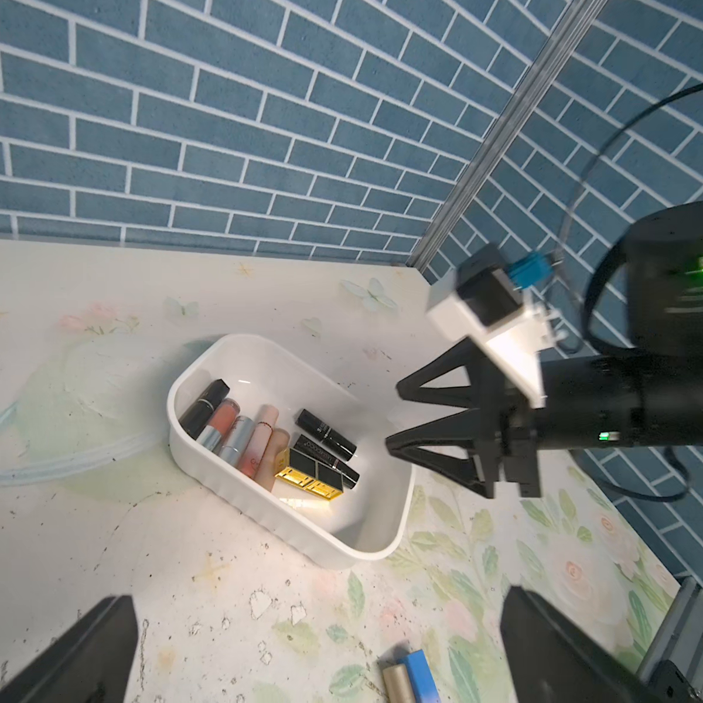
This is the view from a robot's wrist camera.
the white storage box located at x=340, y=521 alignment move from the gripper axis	0.024 metres right / 0.226 metres down
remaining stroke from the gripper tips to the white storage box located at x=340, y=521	0.244 metres
